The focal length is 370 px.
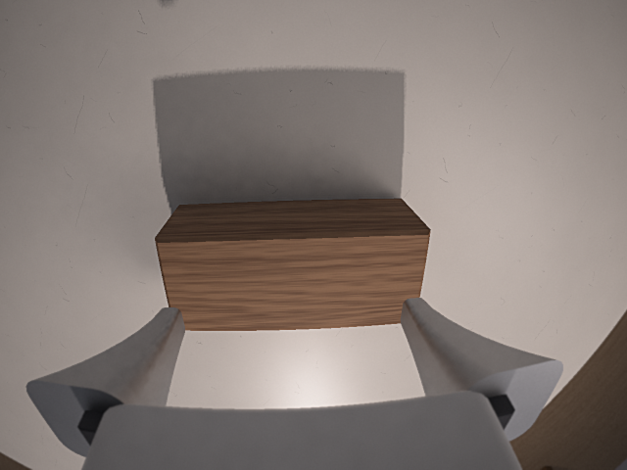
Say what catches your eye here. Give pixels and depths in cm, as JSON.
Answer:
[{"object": "block", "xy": [292, 263], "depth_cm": 14.3}]

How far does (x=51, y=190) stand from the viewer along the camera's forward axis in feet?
0.531

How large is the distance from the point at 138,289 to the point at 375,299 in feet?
0.432

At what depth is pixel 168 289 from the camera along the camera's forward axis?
0.143 metres

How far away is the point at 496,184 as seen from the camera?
18.3 centimetres

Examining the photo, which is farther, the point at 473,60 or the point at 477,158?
the point at 477,158

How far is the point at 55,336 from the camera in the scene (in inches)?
7.92

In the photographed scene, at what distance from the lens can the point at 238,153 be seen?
165 millimetres

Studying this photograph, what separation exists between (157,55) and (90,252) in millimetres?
113

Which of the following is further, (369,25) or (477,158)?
(477,158)

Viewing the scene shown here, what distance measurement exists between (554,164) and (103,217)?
0.255m

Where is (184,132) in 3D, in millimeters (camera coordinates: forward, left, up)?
(159, 60, 48)

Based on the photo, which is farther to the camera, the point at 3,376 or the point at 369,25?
the point at 3,376

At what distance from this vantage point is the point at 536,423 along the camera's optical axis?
1.565 m

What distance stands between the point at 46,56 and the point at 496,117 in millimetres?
233

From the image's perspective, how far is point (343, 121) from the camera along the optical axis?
164 millimetres

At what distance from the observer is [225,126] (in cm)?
16.0

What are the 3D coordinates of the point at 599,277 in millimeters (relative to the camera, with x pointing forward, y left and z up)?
(220, -220, -32)
